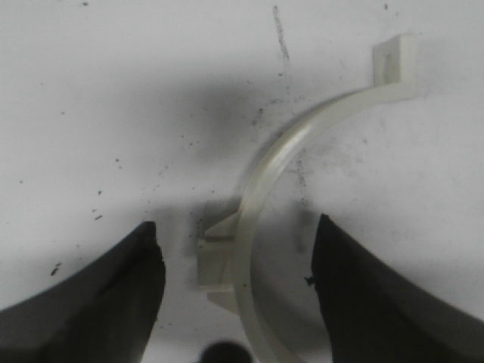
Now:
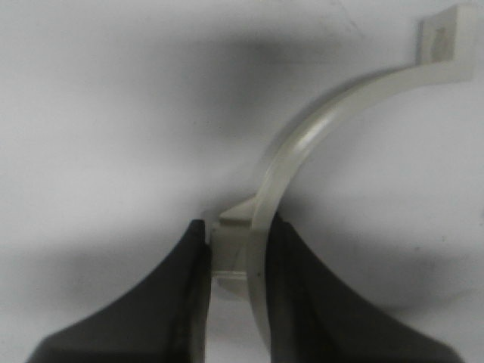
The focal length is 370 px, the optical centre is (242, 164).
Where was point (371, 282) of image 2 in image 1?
out of view
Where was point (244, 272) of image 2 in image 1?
moved
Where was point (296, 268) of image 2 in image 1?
on the gripper
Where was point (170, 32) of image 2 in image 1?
out of view
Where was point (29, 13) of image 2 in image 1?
out of view
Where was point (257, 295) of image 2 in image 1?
moved
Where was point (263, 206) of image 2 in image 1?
moved
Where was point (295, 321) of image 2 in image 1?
on the gripper
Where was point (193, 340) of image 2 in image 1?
on the gripper
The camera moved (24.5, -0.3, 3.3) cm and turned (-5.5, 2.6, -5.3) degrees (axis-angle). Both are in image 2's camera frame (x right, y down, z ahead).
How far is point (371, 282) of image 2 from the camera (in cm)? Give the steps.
In image 1: out of view, so can't triangulate
Estimated depth ≈ 13.6 cm
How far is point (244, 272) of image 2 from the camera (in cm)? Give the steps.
In image 1: it moved, so can't triangulate
Estimated depth ≈ 12.2 cm
